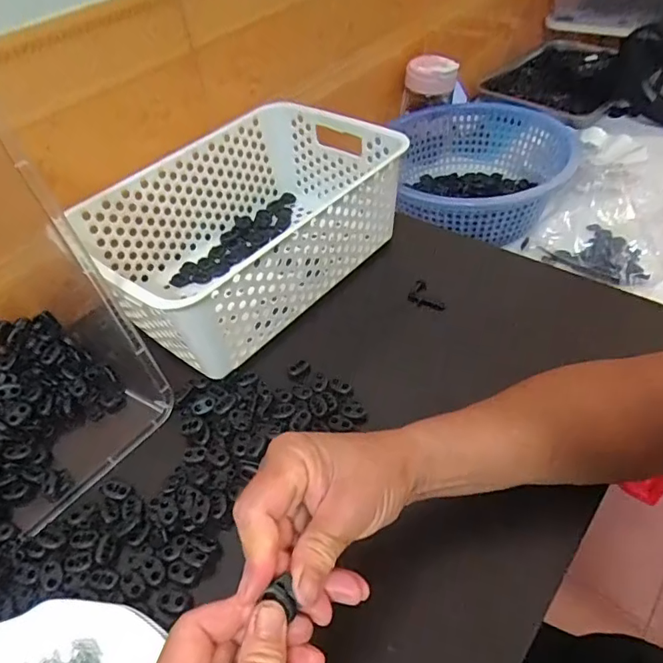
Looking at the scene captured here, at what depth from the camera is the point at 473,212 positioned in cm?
62.2

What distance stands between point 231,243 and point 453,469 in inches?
15.68

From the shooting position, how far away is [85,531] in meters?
0.370

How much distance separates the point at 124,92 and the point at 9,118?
0.117 m

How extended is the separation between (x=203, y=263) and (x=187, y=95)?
18.2 centimetres

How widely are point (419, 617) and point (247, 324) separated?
0.866ft

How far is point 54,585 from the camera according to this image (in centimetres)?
34.9

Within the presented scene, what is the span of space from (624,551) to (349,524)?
3.335 feet

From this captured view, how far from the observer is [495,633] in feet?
1.207

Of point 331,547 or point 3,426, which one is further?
point 3,426

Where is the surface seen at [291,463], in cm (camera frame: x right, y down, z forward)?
(-2.1, 6.8, 26.2)

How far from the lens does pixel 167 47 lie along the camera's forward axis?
510 millimetres

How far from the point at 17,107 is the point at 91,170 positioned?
0.083 m

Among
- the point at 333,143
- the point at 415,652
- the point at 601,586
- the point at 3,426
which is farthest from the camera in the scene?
the point at 601,586

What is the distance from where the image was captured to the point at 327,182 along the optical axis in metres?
0.623

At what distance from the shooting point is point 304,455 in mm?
267

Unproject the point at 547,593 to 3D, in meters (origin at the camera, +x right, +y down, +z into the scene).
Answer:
(0.155, 0.187, 0.366)

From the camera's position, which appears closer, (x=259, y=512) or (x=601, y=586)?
(x=259, y=512)

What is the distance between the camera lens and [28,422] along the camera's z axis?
1.410ft

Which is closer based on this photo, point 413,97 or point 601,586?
point 413,97

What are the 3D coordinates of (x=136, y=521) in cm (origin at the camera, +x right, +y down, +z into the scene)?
(-13.9, 13.6, 36.6)

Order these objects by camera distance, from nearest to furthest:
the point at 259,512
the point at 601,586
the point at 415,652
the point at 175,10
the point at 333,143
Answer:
1. the point at 259,512
2. the point at 415,652
3. the point at 175,10
4. the point at 333,143
5. the point at 601,586

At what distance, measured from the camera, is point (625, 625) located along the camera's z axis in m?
0.982
